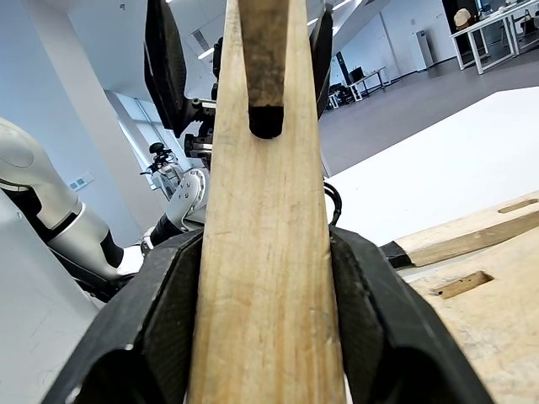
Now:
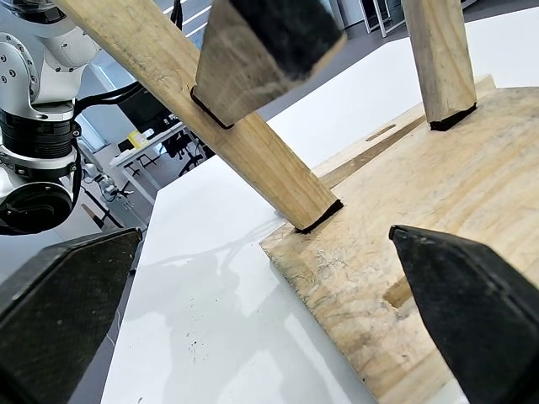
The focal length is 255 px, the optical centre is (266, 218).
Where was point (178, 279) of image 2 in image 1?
hidden
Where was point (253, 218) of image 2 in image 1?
hidden
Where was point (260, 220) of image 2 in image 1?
hidden
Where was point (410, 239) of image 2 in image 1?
on the gripper
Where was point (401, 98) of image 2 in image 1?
[530, 159]
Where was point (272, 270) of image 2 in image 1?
hidden
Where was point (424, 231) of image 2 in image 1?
on the gripper
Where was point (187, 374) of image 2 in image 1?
out of view
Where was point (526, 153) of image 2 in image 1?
out of view
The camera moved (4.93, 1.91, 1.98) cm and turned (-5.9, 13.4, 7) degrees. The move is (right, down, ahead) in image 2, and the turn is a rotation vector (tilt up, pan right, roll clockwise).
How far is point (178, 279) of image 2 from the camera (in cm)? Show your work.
Match in image 1: hidden, so can't triangulate
Depth ≈ 27.9 cm
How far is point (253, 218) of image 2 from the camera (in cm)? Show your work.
Match in image 1: hidden, so can't triangulate
Depth ≈ 29.9 cm
